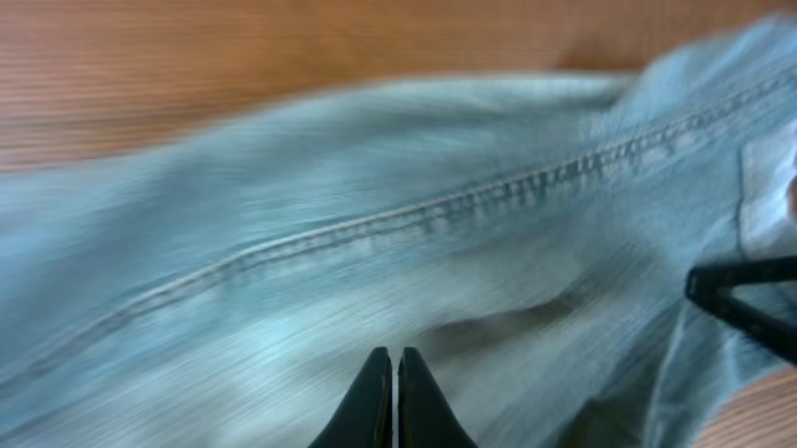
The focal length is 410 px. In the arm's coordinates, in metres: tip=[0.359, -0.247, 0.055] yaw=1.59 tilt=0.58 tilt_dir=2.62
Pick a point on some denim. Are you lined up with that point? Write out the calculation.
Denim: pixel (475, 219)
Where the gripper would land: (344, 317)
Error right in the picture ≈ 0.057 m
Error up in the picture ≈ 0.039 m
Picture right, in the arm's axes = (cos(yaw), sin(yaw)) = (cos(1.59), sin(1.59)) = (-0.019, 1.000)
Picture up, in the arm's axes = (-sin(yaw), cos(yaw)) = (-1.000, -0.019)
Move = error right × picture right + error up × picture up = 0.057 × (-0.019, 1.000) + 0.039 × (-1.000, -0.019) = (-0.040, 0.056) m
Target = tip + move = (0.359, -0.247) + (-0.040, 0.056) = (0.319, -0.191) m
Distance to move = √((-0.040)² + 0.056²) = 0.069 m
Lined up (within 0.02 m)? 0.069 ≥ 0.02, so no
